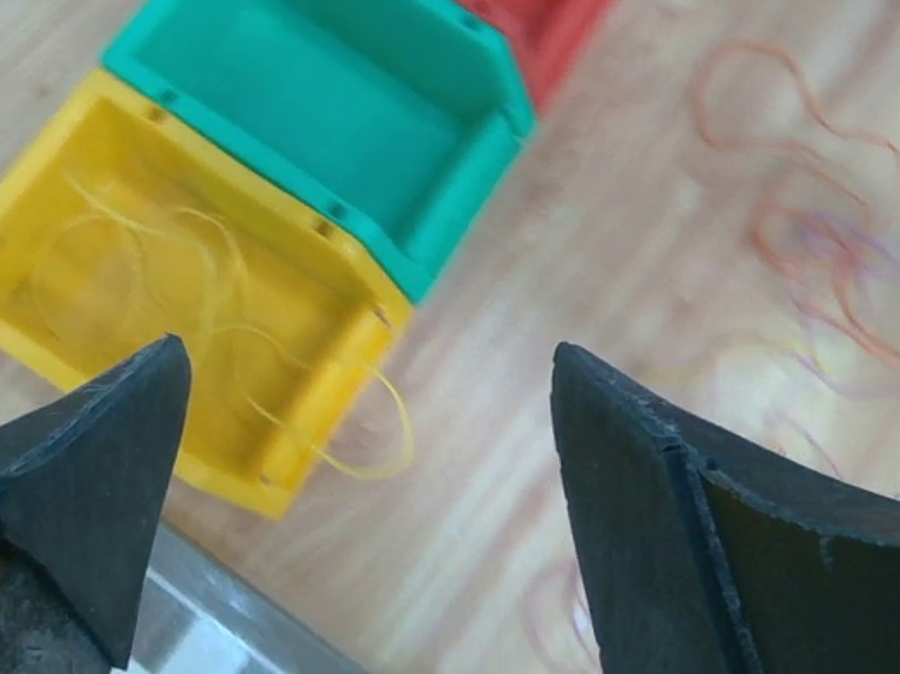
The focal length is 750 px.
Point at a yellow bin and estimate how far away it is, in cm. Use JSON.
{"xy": [129, 243], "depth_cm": 38.5}
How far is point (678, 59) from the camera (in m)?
0.451
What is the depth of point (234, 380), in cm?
37.9
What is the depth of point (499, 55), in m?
0.351
